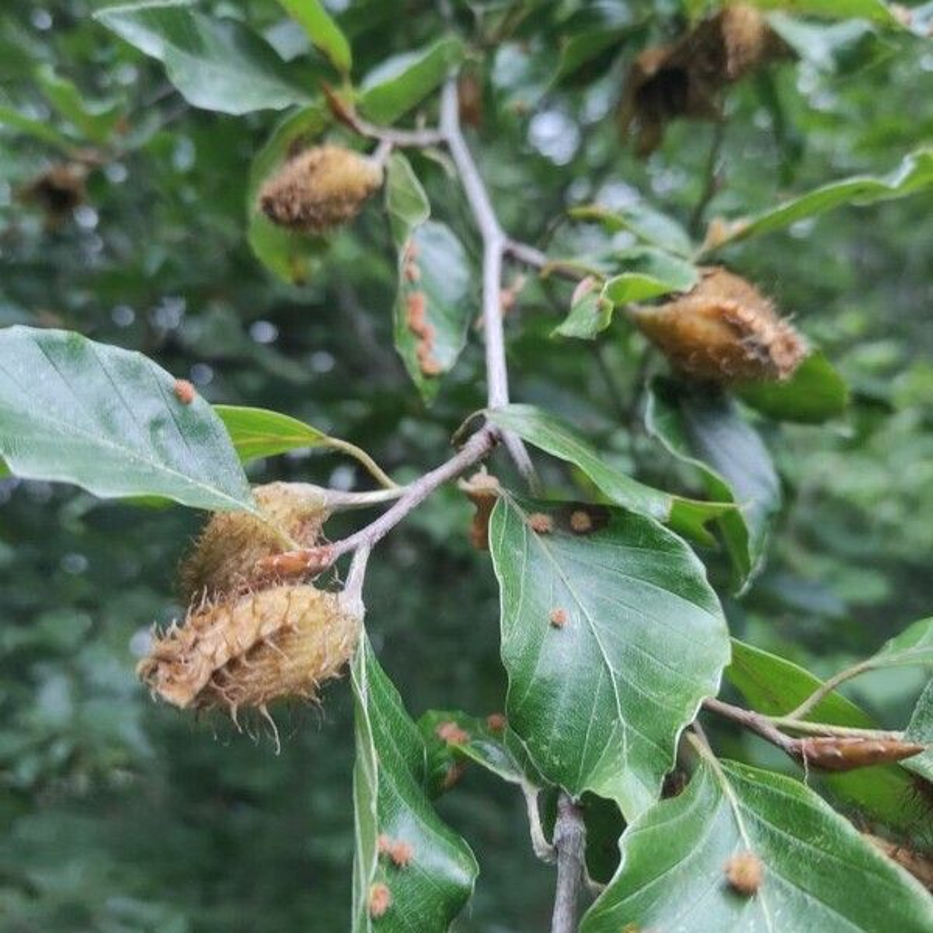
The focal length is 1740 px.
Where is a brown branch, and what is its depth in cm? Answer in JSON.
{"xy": [387, 518], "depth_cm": 18.9}
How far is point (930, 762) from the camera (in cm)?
18.6
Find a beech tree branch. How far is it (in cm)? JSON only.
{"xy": [487, 265], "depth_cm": 24.8}
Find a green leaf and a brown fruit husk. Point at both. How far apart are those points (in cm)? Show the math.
Green leaf: pixel (602, 646), depth ≈ 19.0 cm
Brown fruit husk: pixel (252, 650), depth ≈ 17.7 cm
Difference across the image ≈ 3.7 cm
Depth difference = 19.0 - 17.7 = 1.3 cm
Total distance = √(difference across the image² + depth difference²) = √(3.7² + 1.3²) = 3.9 cm
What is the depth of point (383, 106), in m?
0.27
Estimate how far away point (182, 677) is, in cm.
17.5
